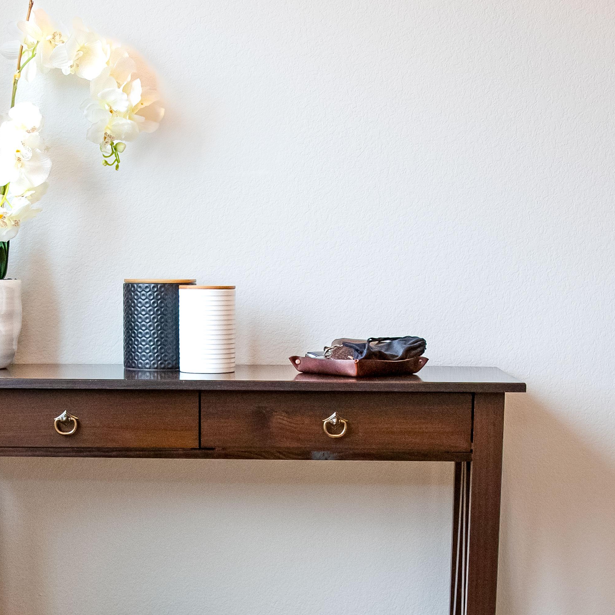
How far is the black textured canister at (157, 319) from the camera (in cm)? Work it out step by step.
Endpoints: (157, 281), (157, 369)
Physical span ~ 16.6 cm
Span in the image = 369 - 281 = 88 px
Focal length ~ 970 px
Distance from the camera = focal length * physical span / span in the image = 970 * 16.6 / 88 = 183.0 cm
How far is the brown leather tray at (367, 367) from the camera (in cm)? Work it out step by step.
Endpoints: (293, 366), (422, 367)
Physical span ~ 23.0 cm
Span in the image = sqrt((422 - 293)**2 + (367 - 366)**2) = 129 px
Distance from the camera = focal length * physical span / span in the image = 970 * 23.0 / 129 = 172.9 cm
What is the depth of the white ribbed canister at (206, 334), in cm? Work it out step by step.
Endpoints: (206, 286), (207, 372)
Physical span ~ 15.8 cm
Span in the image = sqrt((207 - 206)**2 + (372 - 286)**2) = 86 px
Distance from the camera = focal length * physical span / span in the image = 970 * 15.8 / 86 = 178.2 cm
